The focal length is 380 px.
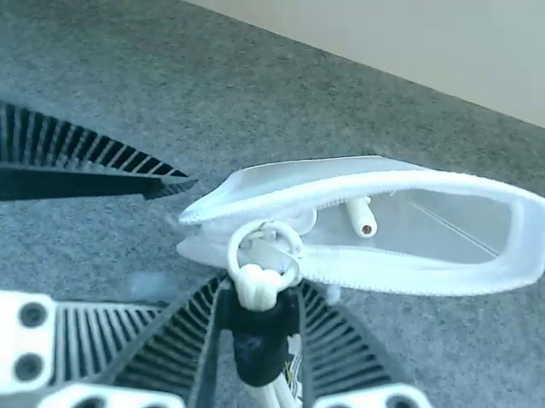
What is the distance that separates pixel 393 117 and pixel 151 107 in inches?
9.53

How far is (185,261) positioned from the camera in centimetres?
27.7

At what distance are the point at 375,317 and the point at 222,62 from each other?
12.73 inches

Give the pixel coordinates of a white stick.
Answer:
[359, 217]

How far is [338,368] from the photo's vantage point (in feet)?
0.273

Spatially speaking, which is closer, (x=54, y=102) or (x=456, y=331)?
(x=456, y=331)

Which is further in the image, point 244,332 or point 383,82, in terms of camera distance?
point 383,82

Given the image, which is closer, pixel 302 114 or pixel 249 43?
pixel 302 114

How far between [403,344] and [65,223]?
258mm

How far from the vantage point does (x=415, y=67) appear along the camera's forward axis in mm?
416

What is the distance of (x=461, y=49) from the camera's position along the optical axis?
381mm

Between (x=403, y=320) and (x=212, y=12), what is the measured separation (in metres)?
0.449

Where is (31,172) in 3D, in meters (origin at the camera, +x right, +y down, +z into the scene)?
(-0.062, -0.008, 0.095)

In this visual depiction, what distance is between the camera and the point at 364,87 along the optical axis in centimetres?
41.5

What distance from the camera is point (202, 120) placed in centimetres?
37.3

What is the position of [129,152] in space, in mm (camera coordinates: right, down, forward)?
(-46, -16, 115)

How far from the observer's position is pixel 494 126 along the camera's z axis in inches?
15.04

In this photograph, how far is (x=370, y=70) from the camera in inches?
17.21
